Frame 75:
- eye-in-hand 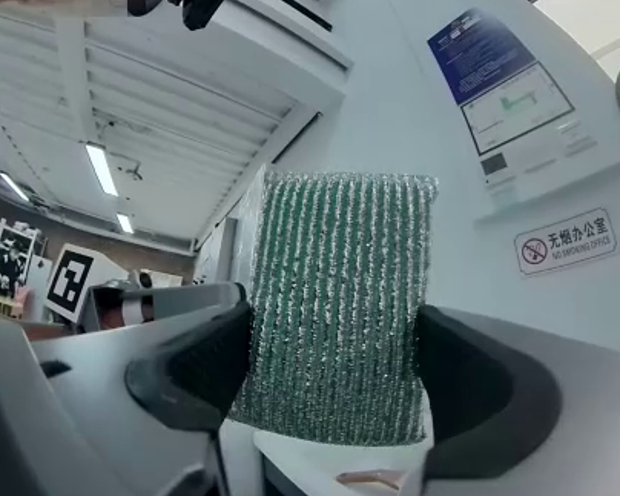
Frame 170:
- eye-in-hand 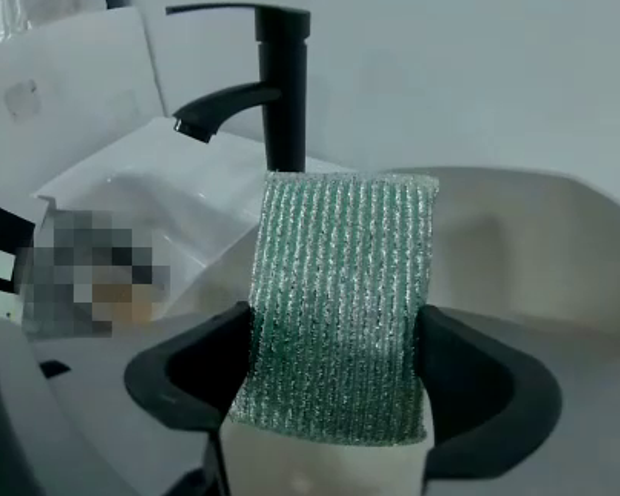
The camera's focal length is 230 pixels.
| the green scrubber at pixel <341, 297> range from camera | 0.090 m |
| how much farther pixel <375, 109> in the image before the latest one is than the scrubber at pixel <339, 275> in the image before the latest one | 0.908 m |
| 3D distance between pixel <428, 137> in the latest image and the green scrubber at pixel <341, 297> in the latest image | 0.217 m |
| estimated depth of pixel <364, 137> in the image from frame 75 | 1.052 m |
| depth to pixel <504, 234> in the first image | 0.505 m |
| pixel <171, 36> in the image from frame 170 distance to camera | 0.245 m |
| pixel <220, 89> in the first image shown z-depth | 1.533 m |
